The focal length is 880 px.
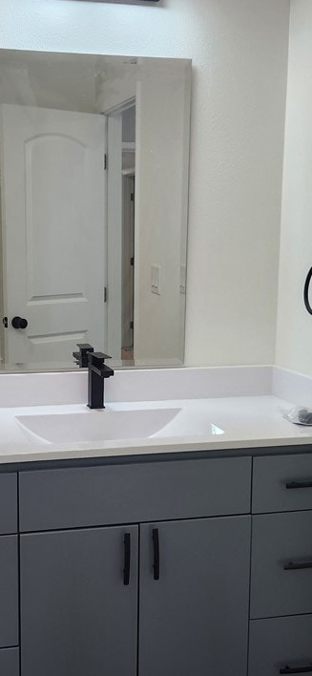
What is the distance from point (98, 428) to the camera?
248 centimetres

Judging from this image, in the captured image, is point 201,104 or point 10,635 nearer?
point 10,635

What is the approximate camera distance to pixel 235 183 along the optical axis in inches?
107

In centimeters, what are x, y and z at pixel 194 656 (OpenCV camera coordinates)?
(10, 81, 221)

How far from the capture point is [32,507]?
2.04 metres

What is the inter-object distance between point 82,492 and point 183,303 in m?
0.83

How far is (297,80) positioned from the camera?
8.75 feet

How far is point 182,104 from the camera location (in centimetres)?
263

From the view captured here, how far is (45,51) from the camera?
2.48m

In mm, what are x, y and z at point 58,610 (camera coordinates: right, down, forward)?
(-235, 659, 2078)

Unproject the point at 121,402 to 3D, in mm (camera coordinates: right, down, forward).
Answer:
(-104, 195, 2636)

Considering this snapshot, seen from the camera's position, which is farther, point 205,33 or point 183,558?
point 205,33

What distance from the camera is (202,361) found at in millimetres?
2754

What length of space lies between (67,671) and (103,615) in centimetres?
16

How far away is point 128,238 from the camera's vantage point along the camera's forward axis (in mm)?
2602

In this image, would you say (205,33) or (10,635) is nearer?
(10,635)

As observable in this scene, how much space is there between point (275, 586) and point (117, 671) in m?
0.46

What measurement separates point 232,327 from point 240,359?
0.36 feet

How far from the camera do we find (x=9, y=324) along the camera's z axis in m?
2.52

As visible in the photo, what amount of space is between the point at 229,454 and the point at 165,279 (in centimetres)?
68

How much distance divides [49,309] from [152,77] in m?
0.74
